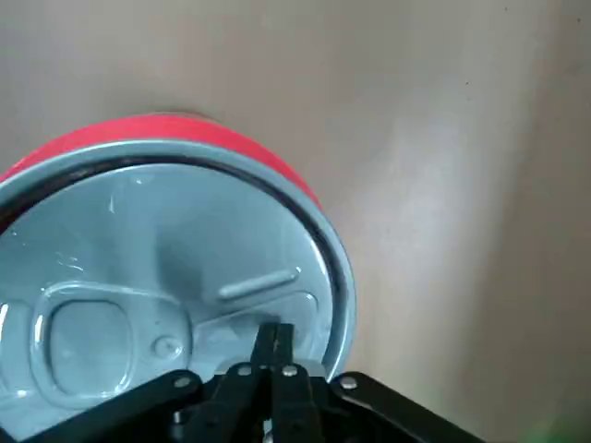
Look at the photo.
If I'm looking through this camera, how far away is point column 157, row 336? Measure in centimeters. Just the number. 14.3
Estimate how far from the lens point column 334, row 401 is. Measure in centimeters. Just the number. 10.3
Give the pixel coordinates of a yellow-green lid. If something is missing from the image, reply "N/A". N/A
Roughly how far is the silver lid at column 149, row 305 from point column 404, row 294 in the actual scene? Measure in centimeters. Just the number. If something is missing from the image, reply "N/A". 35.5
